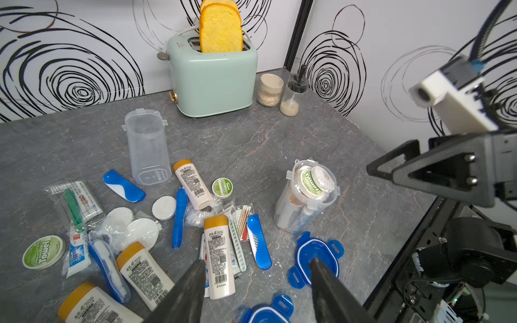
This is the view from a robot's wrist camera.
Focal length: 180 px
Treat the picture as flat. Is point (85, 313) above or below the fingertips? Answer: Below.
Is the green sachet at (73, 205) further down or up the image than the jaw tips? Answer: Up.
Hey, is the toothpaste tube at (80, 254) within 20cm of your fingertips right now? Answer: No.
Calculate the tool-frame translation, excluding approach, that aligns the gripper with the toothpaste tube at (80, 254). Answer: 26.8cm left, 15.1cm down.
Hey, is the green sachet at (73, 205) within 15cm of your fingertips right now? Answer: No.
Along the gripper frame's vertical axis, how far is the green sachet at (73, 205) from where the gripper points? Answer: 11.3cm down.
